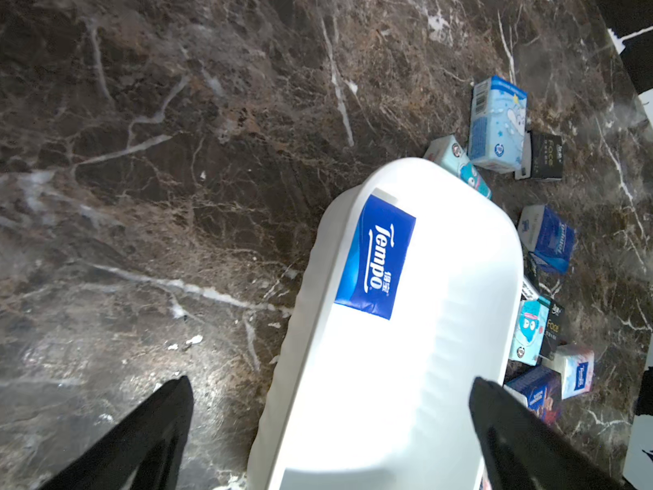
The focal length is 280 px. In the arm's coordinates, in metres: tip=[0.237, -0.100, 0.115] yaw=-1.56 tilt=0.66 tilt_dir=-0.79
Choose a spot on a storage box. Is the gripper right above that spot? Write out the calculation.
Storage box: at (544, 154)
Going straight down, the gripper lands at: (263, 315)
Error right in the image ≈ 0.299 m
Error up in the image ≈ 0.129 m
Image right, in the arm's axes = (cos(yaw), sin(yaw)) = (cos(-1.56), sin(-1.56)) = (0.011, -1.000)
Image up, in the arm's axes = (-sin(yaw), cos(yaw)) = (1.000, 0.011)
Move = error right × image right + error up × image up = 0.299 × (0.011, -1.000) + 0.129 × (1.000, 0.011) = (0.132, -0.298) m
Goal = tip + move = (0.237, -0.100) + (0.132, -0.298) = (0.369, -0.398) m
Distance to move = √(0.132² + (-0.298)²) = 0.326 m
Lined up (within 0.02 m)? 0.326 ≥ 0.02, so no
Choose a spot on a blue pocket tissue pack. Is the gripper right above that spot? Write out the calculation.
Blue pocket tissue pack: at (498, 113)
Going straight down, the gripper lands at: (263, 315)
Error right in the image ≈ 0.206 m
Error up in the image ≈ 0.152 m
Image right, in the arm's axes = (cos(yaw), sin(yaw)) = (cos(-1.56), sin(-1.56)) = (0.011, -1.000)
Image up, in the arm's axes = (-sin(yaw), cos(yaw)) = (1.000, 0.011)
Move = error right × image right + error up × image up = 0.206 × (0.011, -1.000) + 0.152 × (1.000, 0.011) = (0.154, -0.204) m
Goal = tip + move = (0.237, -0.100) + (0.154, -0.204) = (0.391, -0.304) m
Distance to move = √(0.154² + (-0.204)²) = 0.256 m
Lined up (within 0.02 m)? 0.256 ≥ 0.02, so no
